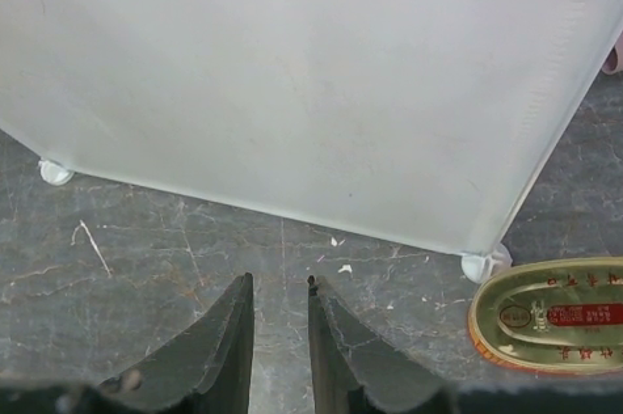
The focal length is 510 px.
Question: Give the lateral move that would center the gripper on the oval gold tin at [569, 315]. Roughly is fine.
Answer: 19cm right.

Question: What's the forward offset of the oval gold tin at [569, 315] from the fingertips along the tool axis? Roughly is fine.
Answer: 9cm.

